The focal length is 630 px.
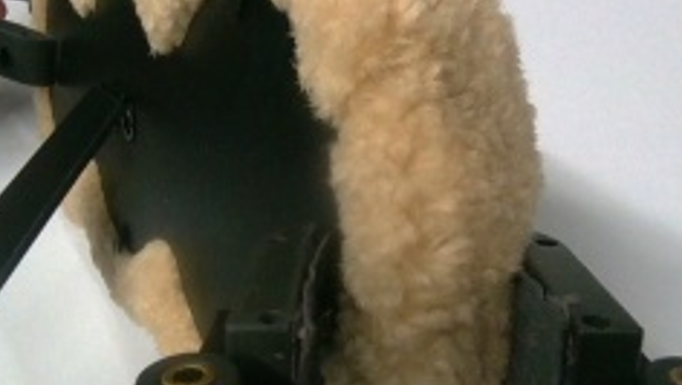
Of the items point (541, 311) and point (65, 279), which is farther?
point (65, 279)

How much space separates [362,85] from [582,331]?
0.144ft

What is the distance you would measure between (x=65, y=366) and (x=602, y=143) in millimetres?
232

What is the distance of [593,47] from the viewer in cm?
27.3

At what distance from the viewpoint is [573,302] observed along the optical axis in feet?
0.258

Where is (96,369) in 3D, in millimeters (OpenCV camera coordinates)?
(-98, 71, 247)

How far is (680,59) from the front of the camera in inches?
10.05

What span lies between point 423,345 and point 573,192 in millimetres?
163

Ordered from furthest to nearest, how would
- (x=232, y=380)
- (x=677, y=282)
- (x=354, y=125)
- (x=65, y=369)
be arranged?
(x=65, y=369) > (x=677, y=282) > (x=354, y=125) > (x=232, y=380)

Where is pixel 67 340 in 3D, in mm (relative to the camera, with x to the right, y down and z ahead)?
(-115, 62, 261)

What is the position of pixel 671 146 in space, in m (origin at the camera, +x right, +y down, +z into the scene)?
(0.122, -0.017, 0.232)

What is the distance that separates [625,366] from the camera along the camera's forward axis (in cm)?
7.3

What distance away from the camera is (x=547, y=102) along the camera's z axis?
262 millimetres

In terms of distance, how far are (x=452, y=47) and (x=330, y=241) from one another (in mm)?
36

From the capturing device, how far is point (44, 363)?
257 mm

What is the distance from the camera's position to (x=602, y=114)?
0.822 feet

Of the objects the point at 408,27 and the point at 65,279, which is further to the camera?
the point at 65,279

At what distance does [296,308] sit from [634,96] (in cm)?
21.7

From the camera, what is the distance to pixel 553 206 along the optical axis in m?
0.232

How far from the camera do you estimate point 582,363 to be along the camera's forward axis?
0.073m

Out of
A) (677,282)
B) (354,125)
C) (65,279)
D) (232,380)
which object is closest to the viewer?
(232,380)

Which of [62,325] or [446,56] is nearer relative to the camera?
[446,56]
